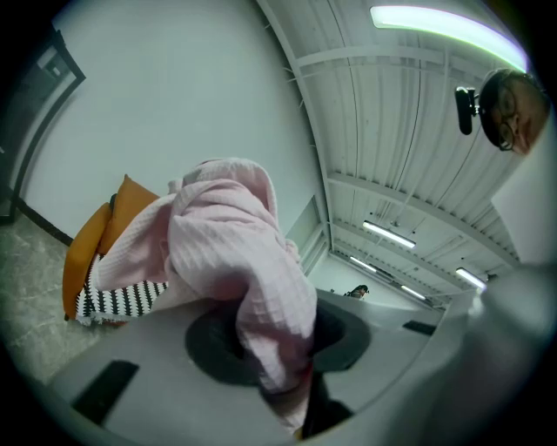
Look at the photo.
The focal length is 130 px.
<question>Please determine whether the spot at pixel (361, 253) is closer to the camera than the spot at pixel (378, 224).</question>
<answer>no</answer>
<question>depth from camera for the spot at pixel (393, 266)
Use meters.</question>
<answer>3.57</answer>
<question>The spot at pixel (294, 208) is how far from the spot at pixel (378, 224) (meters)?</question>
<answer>2.15</answer>
